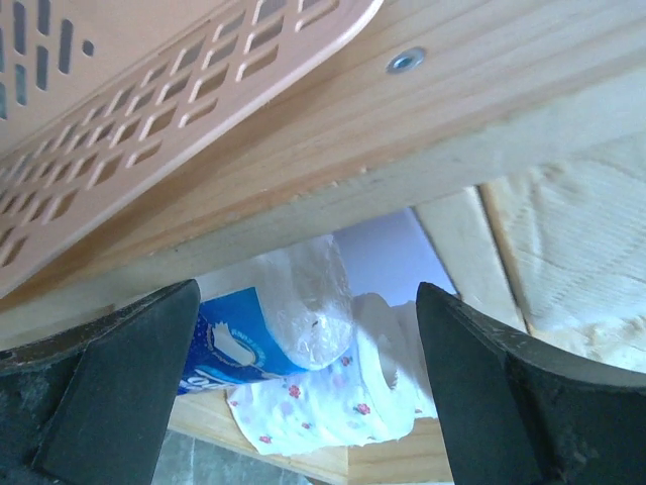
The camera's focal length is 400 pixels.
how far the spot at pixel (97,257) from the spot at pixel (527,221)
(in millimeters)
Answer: Approximately 129 millimeters.
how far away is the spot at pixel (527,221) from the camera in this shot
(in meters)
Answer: Approximately 0.106 meters.
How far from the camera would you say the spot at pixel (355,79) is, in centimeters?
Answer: Approximately 10.8 centimeters.
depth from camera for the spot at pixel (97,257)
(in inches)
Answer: About 4.9 inches.
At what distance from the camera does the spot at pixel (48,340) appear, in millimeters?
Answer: The depth is 94 millimeters.
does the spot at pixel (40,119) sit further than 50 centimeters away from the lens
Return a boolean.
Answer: false
